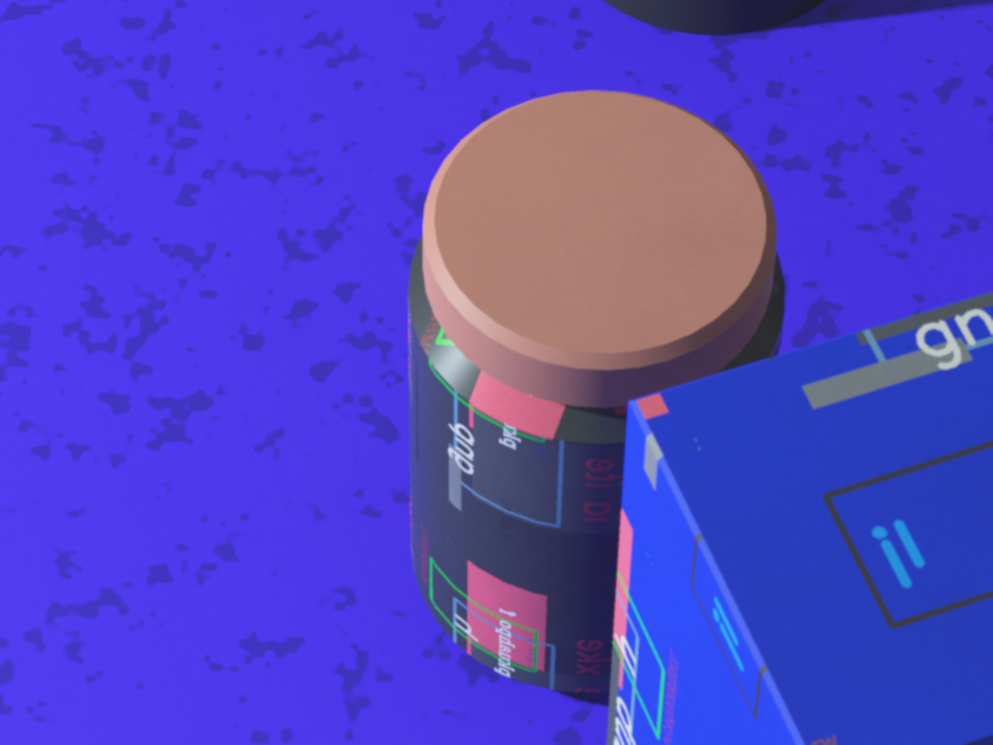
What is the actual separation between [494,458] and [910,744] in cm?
19.0

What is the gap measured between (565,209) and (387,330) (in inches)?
4.92

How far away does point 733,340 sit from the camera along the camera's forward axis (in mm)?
699

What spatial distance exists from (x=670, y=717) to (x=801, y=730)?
6.4 cm

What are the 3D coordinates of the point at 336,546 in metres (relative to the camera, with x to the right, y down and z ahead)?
(-0.031, 0.034, 0.794)

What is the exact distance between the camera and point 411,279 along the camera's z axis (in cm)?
72.2

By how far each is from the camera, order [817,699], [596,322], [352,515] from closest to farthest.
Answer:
[817,699] → [596,322] → [352,515]

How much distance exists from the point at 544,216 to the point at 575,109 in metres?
0.025

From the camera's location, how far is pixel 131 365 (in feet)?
2.689

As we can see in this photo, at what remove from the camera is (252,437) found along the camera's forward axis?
0.809 m

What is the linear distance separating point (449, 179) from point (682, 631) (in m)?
0.154

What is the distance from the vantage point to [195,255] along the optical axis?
0.836 metres

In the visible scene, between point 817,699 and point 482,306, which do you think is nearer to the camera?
point 817,699

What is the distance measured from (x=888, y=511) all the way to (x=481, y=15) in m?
0.336

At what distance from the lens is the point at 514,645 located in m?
0.761

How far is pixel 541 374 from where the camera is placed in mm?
693

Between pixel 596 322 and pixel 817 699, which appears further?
pixel 596 322

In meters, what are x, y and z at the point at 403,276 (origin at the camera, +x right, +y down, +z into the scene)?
(-0.019, -0.020, 0.833)

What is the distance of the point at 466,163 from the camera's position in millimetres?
713

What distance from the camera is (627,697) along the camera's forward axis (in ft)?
2.041

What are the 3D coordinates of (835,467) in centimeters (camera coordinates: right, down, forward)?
(4.7, 1.3, 56.2)

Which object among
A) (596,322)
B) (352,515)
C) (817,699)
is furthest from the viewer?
(352,515)

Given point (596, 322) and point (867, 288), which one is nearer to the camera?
point (596, 322)
